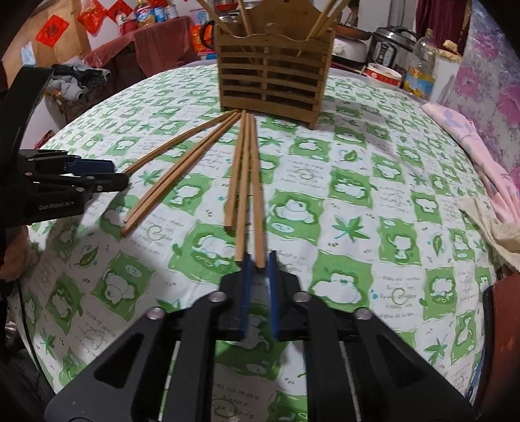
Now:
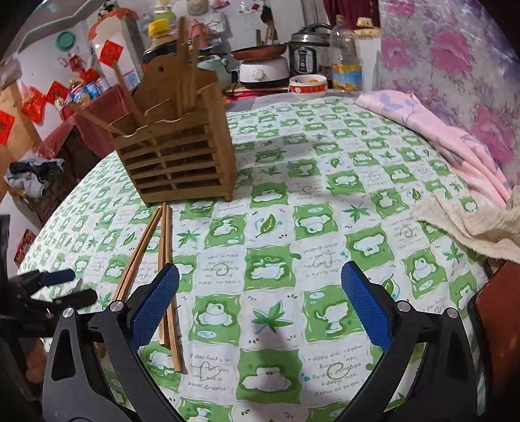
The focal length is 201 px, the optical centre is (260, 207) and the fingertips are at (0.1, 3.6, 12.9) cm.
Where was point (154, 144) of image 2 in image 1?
[265, 52]
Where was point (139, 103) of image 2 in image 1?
[252, 20]
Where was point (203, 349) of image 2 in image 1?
[276, 243]
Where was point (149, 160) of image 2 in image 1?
[250, 64]
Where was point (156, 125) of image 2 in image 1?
[275, 37]
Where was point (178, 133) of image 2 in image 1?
[294, 52]
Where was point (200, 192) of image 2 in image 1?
[287, 112]
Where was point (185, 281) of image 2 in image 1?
[264, 174]
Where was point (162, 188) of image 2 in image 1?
[249, 96]
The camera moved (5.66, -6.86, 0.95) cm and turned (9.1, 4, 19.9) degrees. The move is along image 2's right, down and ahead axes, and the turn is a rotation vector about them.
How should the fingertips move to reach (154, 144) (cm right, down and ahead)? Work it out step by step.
Match in image 1: (265, 52)
Lens distortion: too large to triangulate
Depth by eye ~ 20.2 cm
Right of the camera ~ -12.3 cm
Down from the camera ~ -7.4 cm
Offset = (right, down, depth) - fingertips = (-12.3, -7.4, 20.2) - (0.1, 3.6, 12.9) = (-12.4, -11.0, 7.3) cm
Between the fingers? no
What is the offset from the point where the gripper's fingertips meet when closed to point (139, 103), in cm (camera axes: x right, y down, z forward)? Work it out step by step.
Match in image 1: (252, 20)
Lens distortion: too large to triangulate
Depth by eye ~ 21.5 cm
Right of the camera ~ -17.0 cm
Down from the camera ~ -14.6 cm
Offset = (right, down, depth) - fingertips = (-17.0, -14.6, 21.5) - (0.1, 3.6, 12.9) = (-17.1, -18.2, 8.6) cm
Between the fingers? no
